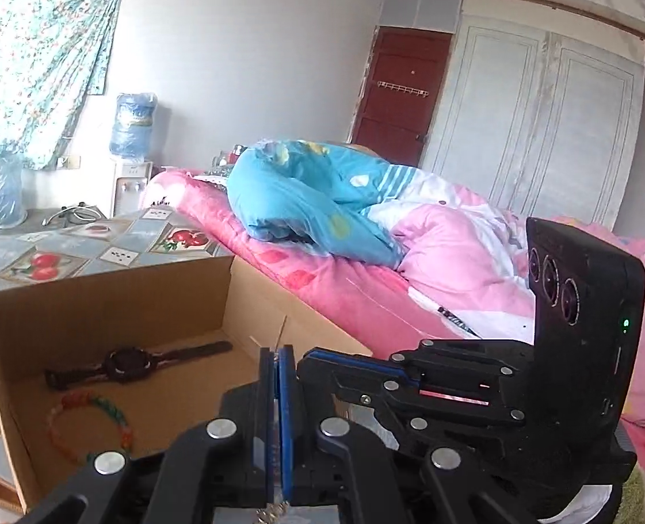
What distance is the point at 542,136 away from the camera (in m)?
2.09

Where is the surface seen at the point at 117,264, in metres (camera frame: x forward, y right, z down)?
(0.501, -0.328, 0.003)

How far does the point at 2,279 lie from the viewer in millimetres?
352

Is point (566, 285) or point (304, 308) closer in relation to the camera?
point (566, 285)

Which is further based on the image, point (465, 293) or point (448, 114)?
point (448, 114)

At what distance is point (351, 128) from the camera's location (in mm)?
3112

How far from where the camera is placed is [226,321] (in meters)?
0.43

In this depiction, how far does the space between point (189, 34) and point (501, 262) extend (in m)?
2.09

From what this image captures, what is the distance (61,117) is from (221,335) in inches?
72.34

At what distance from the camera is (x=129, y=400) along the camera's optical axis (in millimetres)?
287

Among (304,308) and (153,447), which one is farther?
(304,308)

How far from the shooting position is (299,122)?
264.6 centimetres

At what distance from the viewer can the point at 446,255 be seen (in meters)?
0.65

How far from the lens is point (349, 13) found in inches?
97.90

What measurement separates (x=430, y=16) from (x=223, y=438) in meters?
3.37

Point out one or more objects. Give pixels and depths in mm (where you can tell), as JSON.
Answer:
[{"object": "open cardboard box", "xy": [97, 284], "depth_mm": 283}, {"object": "blue quilt", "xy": [303, 198], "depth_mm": 647}, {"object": "coloured bead bracelet", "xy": [91, 428]}, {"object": "black wristwatch", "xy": [129, 363], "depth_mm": 312}]

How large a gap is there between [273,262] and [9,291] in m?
0.46

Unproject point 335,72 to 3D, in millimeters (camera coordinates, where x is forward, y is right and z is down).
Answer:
(2667, 152, -1578)
